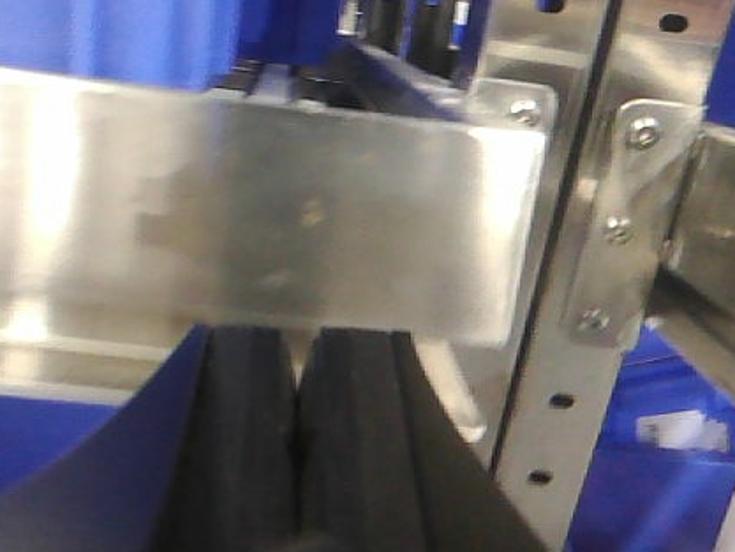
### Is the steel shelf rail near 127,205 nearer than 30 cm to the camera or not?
Yes.

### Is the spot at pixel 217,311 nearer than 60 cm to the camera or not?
Yes.

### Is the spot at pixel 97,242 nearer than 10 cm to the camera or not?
No.

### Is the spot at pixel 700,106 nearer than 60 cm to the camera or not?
Yes.

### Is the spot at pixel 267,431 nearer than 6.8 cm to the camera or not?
No.

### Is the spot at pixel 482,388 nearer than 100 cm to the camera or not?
Yes.

